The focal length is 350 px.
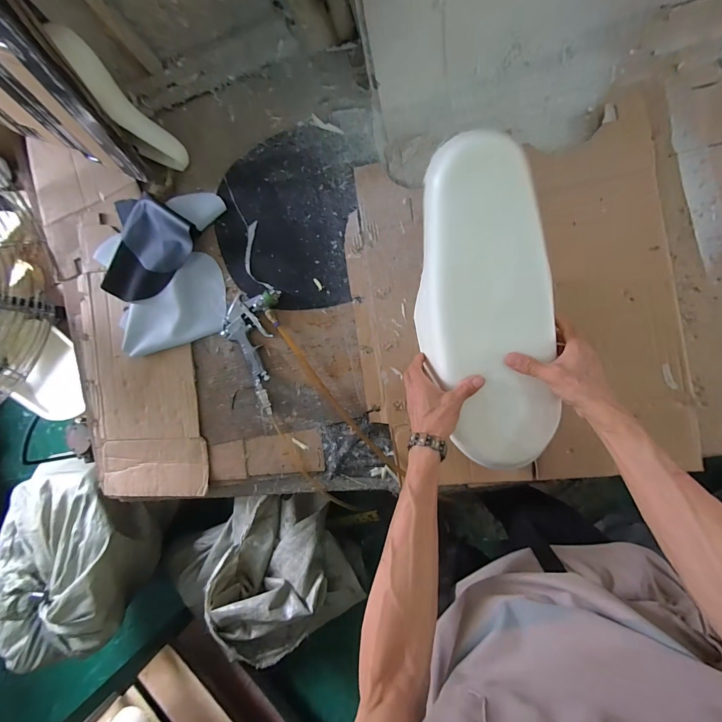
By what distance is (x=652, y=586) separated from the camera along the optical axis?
0.393 m

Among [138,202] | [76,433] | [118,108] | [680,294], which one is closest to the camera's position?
[680,294]

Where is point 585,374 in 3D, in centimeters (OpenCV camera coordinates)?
(28.4, 1.7, 43.6)

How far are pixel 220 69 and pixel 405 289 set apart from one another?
57.0 centimetres

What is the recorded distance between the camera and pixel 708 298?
0.542m

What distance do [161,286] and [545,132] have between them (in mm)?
755

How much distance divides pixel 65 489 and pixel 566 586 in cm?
141.5

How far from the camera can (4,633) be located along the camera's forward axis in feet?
3.778

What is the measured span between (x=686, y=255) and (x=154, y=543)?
1.735 meters

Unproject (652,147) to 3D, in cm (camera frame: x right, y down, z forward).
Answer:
(46.5, -34.1, 55.4)

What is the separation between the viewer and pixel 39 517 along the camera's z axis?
3.795 ft

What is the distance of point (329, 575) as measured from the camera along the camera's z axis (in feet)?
3.894

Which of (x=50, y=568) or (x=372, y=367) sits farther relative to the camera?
(x=50, y=568)

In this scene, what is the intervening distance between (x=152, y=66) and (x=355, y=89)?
0.391m

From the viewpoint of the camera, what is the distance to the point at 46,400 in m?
0.926

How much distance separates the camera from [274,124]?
68.0 centimetres

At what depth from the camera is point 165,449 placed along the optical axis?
0.721m

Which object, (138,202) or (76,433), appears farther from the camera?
(76,433)

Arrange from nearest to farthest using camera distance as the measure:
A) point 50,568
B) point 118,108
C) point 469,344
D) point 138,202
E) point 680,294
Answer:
point 469,344
point 680,294
point 118,108
point 138,202
point 50,568

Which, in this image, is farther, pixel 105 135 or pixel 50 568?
pixel 50 568

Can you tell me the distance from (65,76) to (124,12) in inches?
6.59

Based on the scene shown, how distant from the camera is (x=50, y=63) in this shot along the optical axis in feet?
1.666

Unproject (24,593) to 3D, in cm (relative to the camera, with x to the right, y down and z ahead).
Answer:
(-108.6, 75.0, 110.8)
